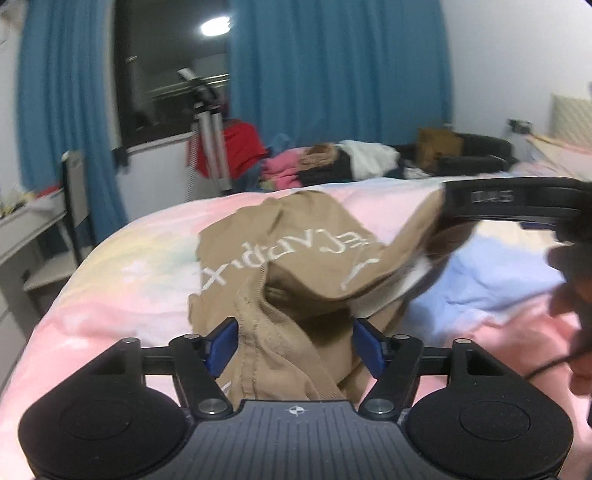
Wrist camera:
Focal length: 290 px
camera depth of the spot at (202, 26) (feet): 4.6
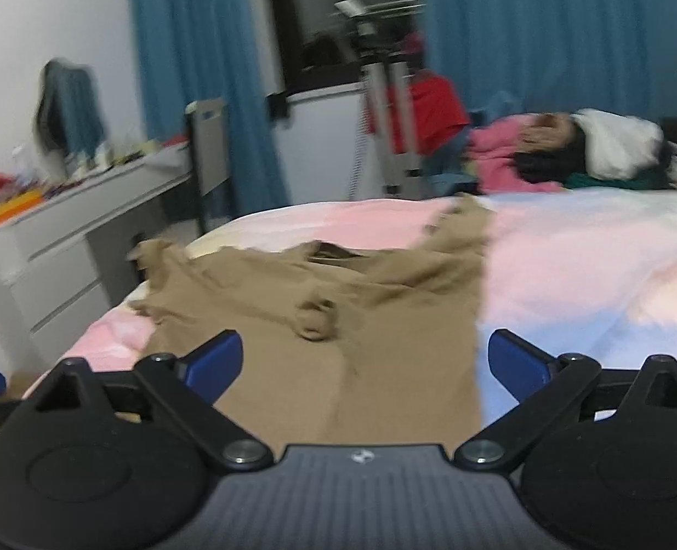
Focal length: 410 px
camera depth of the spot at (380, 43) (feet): 3.4
